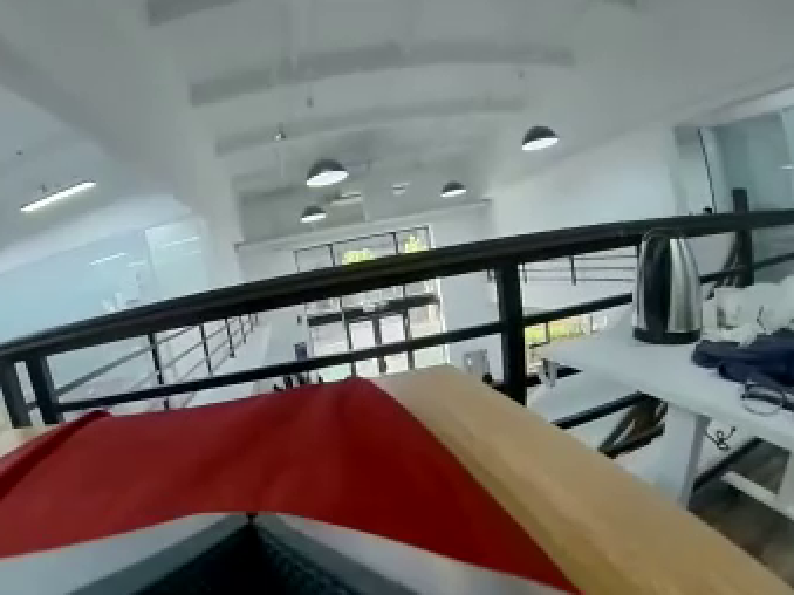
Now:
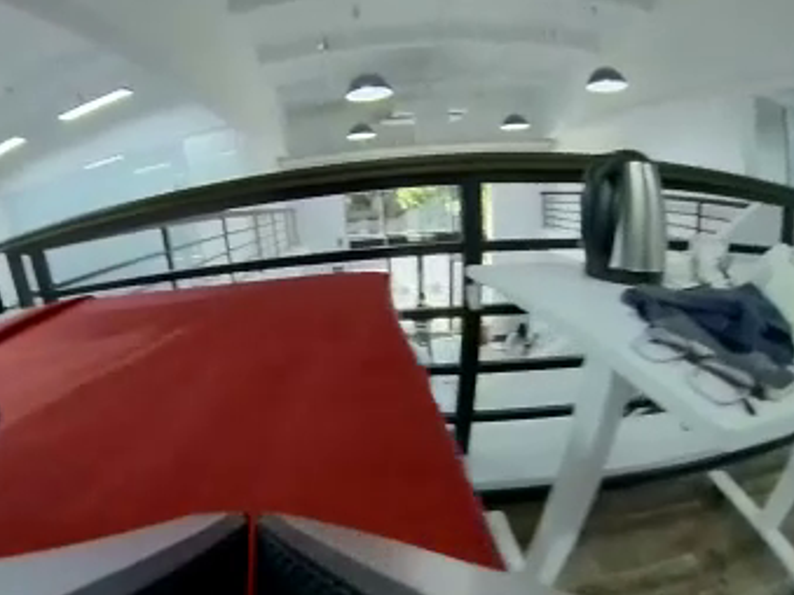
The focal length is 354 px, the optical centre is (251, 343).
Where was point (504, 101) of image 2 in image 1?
[442, 170]
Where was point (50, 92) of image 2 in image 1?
[13, 183]
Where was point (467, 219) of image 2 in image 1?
[507, 303]
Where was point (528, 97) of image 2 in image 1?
[462, 163]
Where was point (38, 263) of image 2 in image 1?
[37, 371]
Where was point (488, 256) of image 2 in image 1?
[526, 330]
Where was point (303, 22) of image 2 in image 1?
[258, 113]
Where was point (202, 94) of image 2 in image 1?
[172, 185]
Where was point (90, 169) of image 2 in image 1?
[51, 261]
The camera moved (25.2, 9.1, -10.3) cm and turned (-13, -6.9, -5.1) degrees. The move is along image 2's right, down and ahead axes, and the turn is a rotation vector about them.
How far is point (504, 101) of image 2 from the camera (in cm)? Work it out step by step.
In image 1: (442, 170)
Lens distortion: too large to triangulate
Depth by eye ≈ 500.6 cm
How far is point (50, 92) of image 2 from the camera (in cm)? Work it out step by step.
In image 1: (13, 183)
Lens distortion: too large to triangulate
Depth by eye ≈ 464.1 cm
